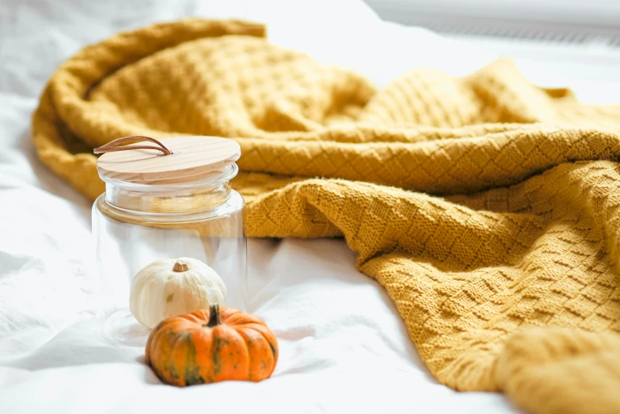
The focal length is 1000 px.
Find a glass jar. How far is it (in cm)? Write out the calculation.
Pixel: (165, 228)
Edge pixels: (102, 327), (232, 142)
Apparent span = sqrt((232 - 102)^2 + (327 - 142)^2) = 226 px
Real span ≈ 16.5 cm
Depth = focal length * real span / apparent span = 1000 * 16.5 / 226 = 73.0 cm
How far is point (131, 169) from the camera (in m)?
0.68
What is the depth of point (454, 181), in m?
0.84
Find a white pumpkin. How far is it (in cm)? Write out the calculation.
Pixel: (173, 289)
Edge pixels: (129, 300), (221, 278)
Apparent span = sqrt((221 - 129)^2 + (300 - 278)^2) = 95 px
Real span ≈ 6.5 cm
Depth = focal length * real span / apparent span = 1000 * 6.5 / 95 = 68.4 cm
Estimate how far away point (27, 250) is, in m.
0.78
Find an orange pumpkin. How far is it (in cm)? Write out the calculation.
Pixel: (212, 347)
Edge pixels: (146, 350), (277, 346)
Apparent span = sqrt((277 - 146)^2 + (350 - 346)^2) = 131 px
Real span ≈ 8.2 cm
Depth = focal length * real span / apparent span = 1000 * 8.2 / 131 = 62.6 cm
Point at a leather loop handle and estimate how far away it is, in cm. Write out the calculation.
Pixel: (126, 147)
Edge pixels: (93, 150), (171, 151)
Apparent span = sqrt((171 - 93)^2 + (151 - 150)^2) = 78 px
Real span ≈ 5.6 cm
Depth = focal length * real span / apparent span = 1000 * 5.6 / 78 = 71.8 cm
